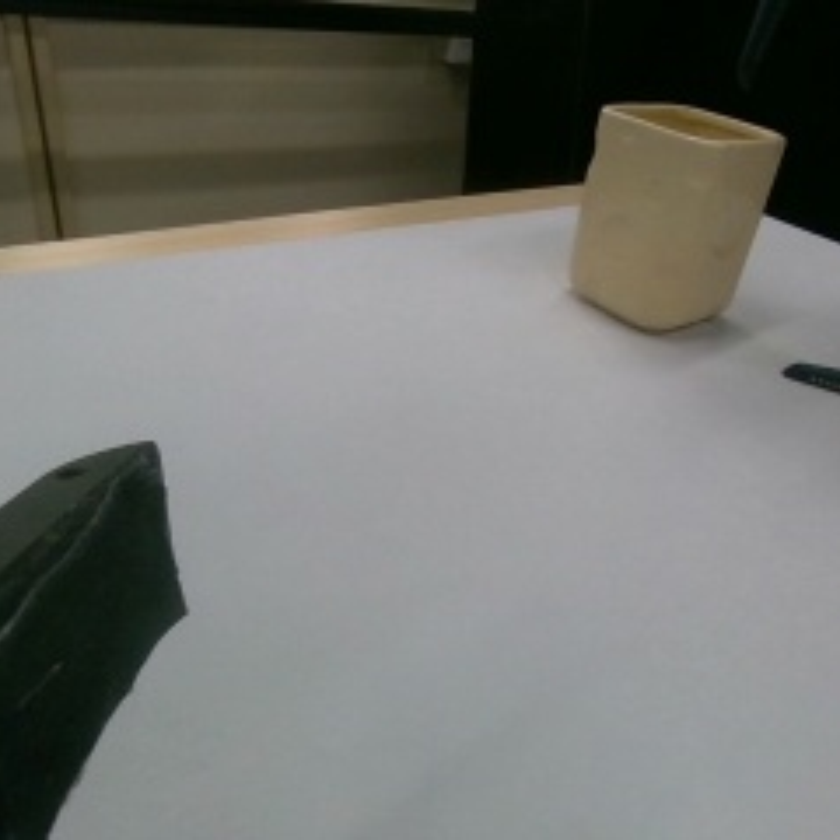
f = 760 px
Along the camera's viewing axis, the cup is 15.0 inches out.
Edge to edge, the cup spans 3.7 inches.
